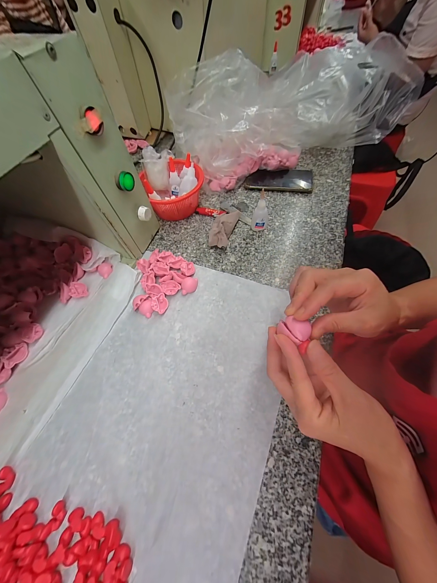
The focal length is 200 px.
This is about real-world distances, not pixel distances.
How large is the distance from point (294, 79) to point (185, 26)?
0.912 ft

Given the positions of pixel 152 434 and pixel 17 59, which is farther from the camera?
pixel 152 434

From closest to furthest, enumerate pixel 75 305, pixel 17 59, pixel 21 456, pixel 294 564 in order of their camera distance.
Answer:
pixel 17 59, pixel 294 564, pixel 21 456, pixel 75 305

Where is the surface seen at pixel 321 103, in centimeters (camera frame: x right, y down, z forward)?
(24.8, -45.3, 48.5)

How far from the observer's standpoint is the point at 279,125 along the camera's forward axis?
0.510 meters

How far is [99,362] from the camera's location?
32.8cm

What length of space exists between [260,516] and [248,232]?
0.441 meters

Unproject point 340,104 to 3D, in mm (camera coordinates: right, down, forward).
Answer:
(291, -445, 480)

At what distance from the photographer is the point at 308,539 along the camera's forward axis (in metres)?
0.218

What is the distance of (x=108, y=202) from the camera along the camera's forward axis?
311 millimetres

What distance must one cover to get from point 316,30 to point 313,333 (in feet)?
5.730

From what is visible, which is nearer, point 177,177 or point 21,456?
point 21,456

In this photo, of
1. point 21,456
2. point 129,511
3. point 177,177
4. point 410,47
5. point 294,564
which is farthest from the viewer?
point 410,47

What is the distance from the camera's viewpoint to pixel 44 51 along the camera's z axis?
196mm

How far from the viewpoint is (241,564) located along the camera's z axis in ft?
0.697

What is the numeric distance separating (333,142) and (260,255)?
0.447m

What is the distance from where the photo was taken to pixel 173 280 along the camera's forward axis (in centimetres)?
37.9

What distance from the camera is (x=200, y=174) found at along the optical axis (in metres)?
0.450

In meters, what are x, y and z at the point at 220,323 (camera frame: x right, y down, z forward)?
(0.004, 0.055, 0.345)

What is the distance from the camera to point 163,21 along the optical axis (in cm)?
45.9

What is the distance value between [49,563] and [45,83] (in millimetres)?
505

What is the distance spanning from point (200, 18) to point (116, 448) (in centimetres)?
83.4

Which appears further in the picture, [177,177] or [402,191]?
[402,191]
